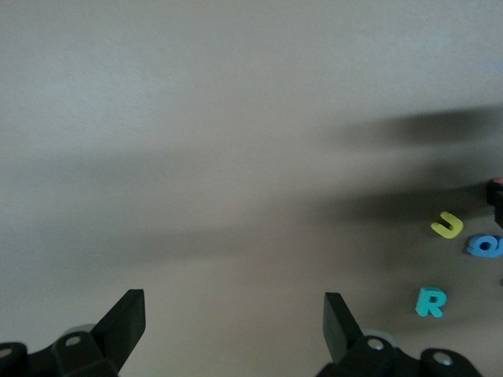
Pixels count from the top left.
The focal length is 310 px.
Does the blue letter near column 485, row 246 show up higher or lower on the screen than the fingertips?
Higher
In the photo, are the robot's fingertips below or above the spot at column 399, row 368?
Above
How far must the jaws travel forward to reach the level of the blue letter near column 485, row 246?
15.6 cm
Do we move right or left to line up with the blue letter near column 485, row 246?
Right
